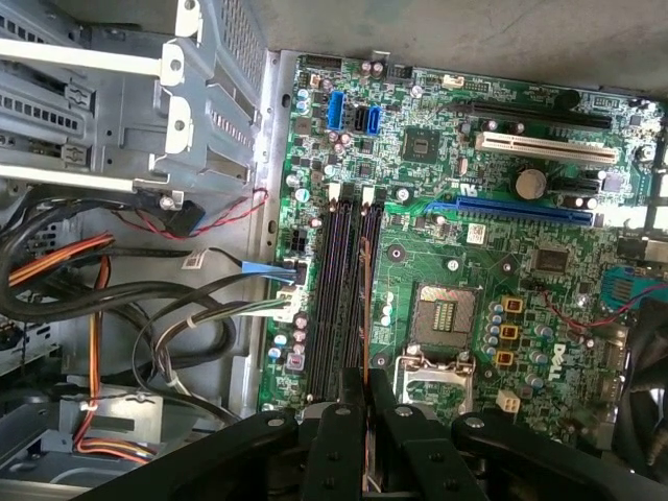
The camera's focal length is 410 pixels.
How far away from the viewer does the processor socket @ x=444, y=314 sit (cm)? about 28.1 cm
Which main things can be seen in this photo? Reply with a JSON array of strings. ["green motherboard", "memory slots", "processor socket", "expansion slots", "coin cell battery", "cables", "metal computer case", "black gripper"]
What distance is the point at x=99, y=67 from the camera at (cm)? about 12.9 cm
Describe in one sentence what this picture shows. A black gripper reaches over a green Dell motherboard inside an open metal computer case, with bundles of cables on the left.
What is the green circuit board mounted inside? an open metal computer case
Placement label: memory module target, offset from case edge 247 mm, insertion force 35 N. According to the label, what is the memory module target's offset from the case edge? 247 mm
